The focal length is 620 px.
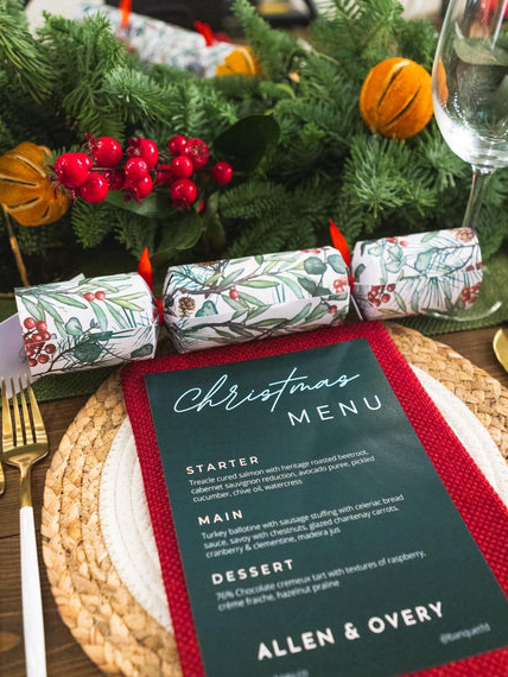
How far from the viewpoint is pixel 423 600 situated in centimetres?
38

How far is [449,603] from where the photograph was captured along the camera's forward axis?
381 mm

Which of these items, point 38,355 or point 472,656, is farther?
point 38,355

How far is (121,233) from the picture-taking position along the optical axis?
0.62m

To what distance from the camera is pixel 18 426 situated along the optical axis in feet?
1.66

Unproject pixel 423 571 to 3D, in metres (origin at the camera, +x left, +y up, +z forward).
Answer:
(-0.11, -0.15, 0.40)

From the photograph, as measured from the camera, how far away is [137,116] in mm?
626

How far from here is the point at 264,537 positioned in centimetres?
41

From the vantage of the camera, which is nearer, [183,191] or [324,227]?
[183,191]

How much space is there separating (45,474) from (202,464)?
0.41ft

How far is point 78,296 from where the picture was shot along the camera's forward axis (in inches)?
19.7

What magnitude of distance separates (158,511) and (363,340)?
0.82 feet

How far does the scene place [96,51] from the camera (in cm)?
60

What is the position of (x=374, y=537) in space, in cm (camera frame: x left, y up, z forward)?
(-8, -13, 42)

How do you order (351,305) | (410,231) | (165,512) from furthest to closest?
(410,231) > (351,305) > (165,512)

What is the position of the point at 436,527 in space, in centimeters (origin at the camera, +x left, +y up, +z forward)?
(-12, -13, 42)

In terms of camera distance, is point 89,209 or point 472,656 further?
point 89,209

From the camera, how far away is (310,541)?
1.35 ft

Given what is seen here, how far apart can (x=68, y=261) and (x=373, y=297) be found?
0.33 meters

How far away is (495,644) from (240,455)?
0.21 meters

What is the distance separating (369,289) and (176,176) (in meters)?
0.21

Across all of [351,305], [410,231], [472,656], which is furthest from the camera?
[410,231]

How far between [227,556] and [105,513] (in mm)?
94
